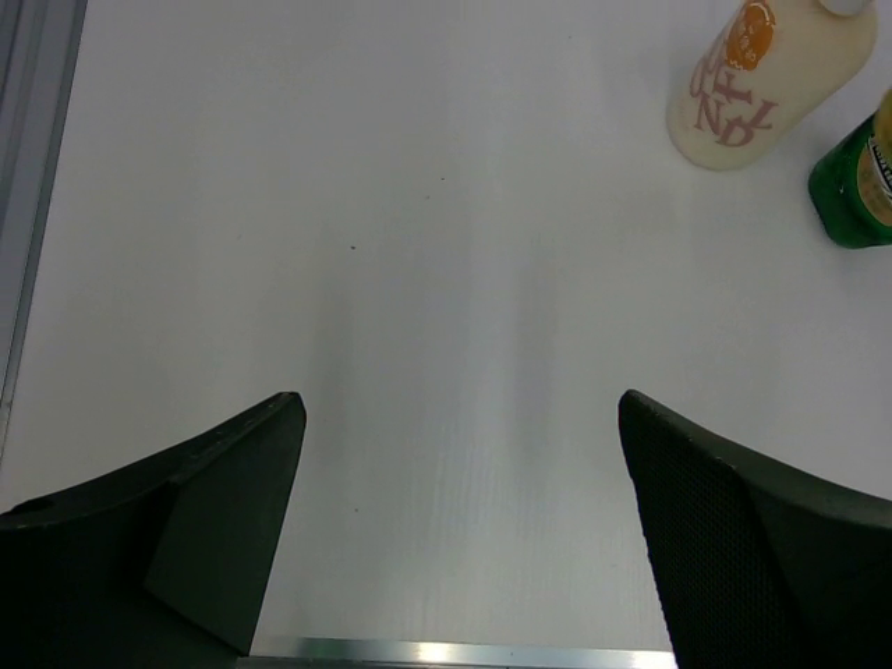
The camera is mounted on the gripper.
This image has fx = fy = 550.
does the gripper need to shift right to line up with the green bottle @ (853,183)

Yep

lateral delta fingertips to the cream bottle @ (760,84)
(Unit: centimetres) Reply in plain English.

In the left-right direction, the cream bottle @ (760,84) is displaced from the claw by 17.6 centimetres right.

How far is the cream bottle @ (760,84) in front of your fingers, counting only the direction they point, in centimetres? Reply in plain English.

Measured along the approach axis, the fingertips are short of the cream bottle @ (760,84) by 23.5 centimetres.

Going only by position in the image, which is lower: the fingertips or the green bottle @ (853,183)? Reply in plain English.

The fingertips are lower in the image.

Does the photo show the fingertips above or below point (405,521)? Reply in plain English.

In the photo, the fingertips are above point (405,521).

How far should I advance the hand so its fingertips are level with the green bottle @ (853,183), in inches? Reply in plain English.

In the pointing direction, the distance still to close between the jaws and the green bottle @ (853,183) is 9.4 inches.

